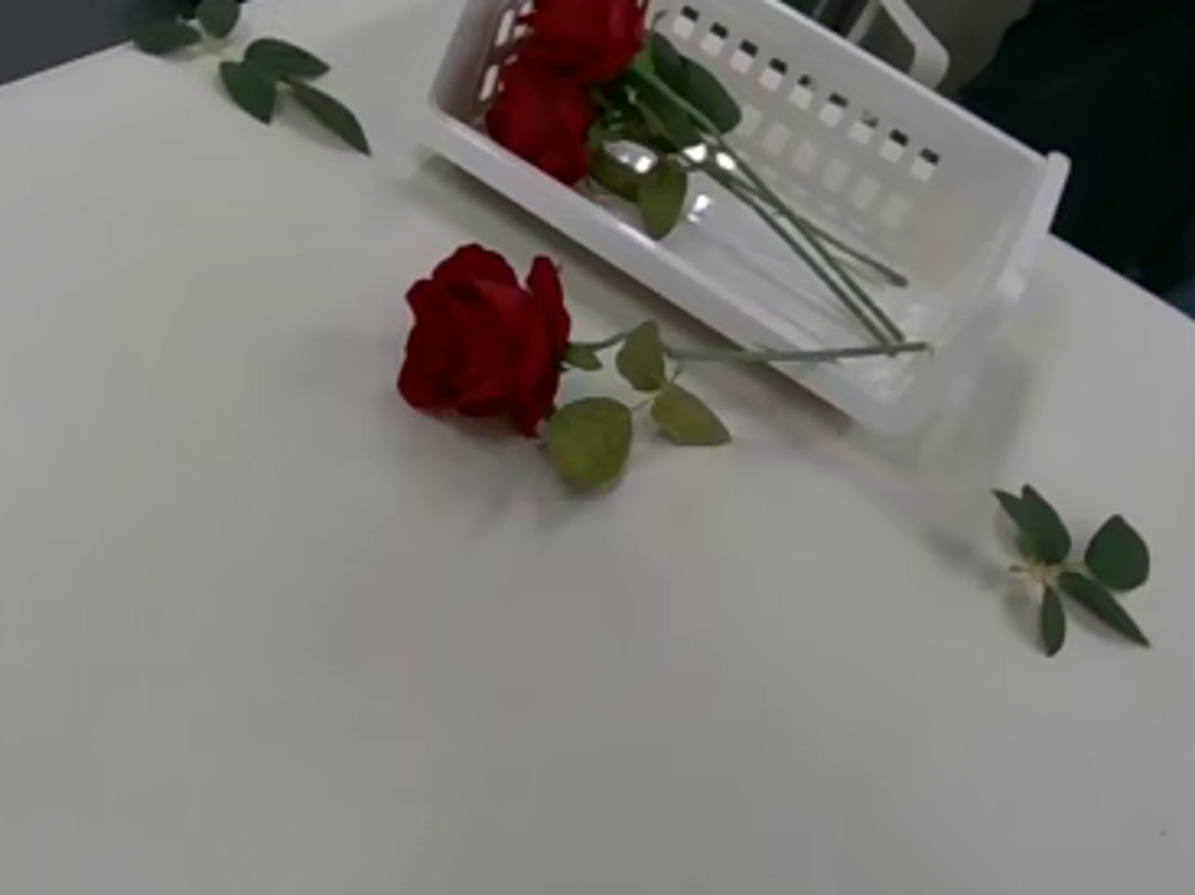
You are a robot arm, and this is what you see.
Question: how wide would u say the red rose at (477, 336) is
In centimeters, please. A rough figure will do. Just the number.
Answer: 7

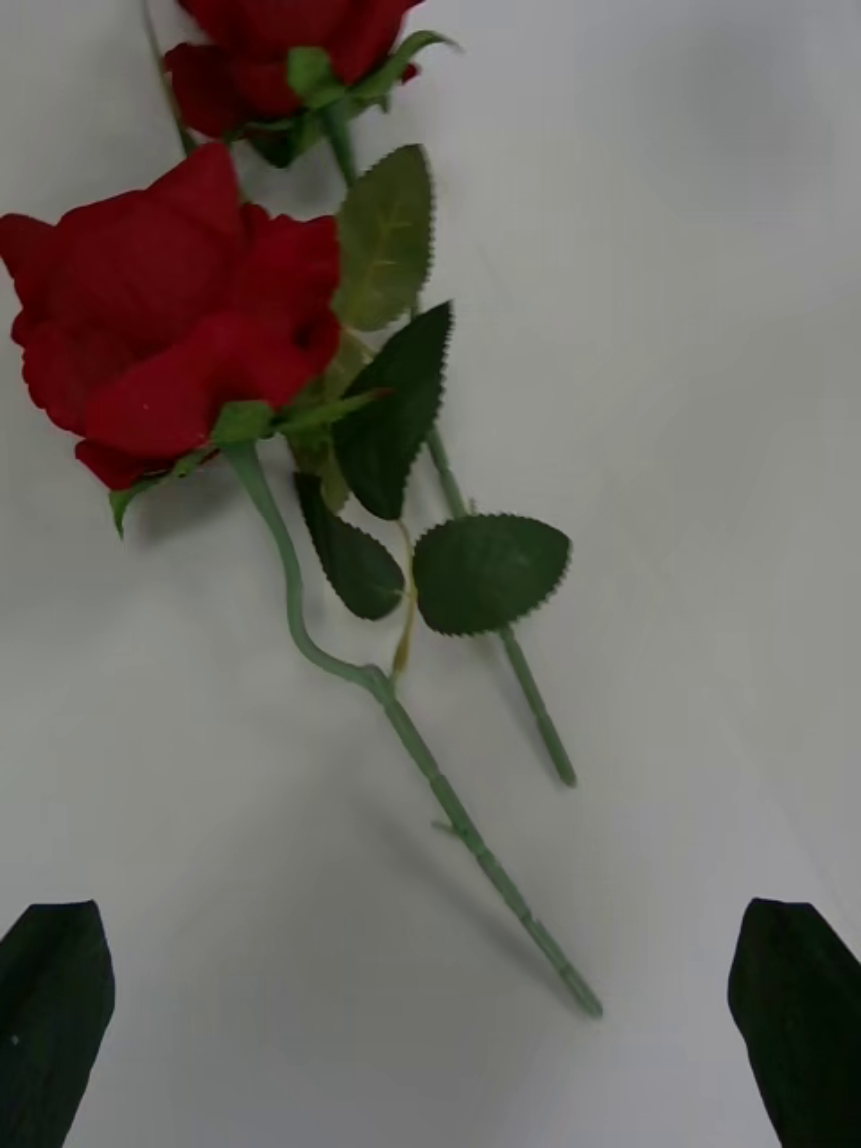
Question: how wide would u say the green leaf at (470, 576) is
In centimeters, please. A rough figure will do. Just the number.
Answer: 4

